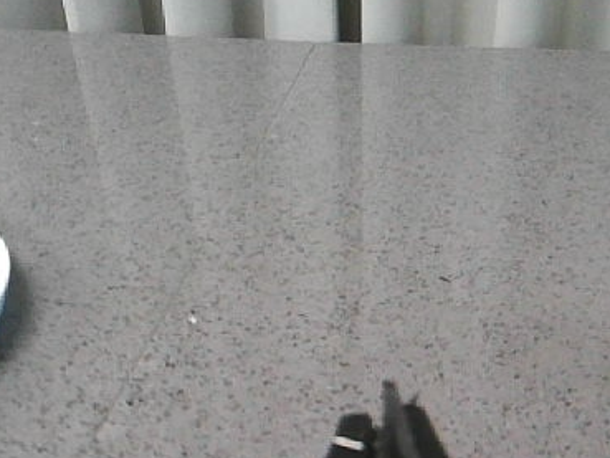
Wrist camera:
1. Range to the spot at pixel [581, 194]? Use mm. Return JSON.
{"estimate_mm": 451}
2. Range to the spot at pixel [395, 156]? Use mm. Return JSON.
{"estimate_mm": 503}
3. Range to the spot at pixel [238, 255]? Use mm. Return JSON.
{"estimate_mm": 409}
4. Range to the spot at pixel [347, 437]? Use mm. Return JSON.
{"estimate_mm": 102}
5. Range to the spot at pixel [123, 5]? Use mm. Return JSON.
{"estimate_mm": 747}
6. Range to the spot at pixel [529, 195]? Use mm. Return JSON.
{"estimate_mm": 451}
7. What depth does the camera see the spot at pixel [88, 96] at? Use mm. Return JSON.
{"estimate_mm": 604}
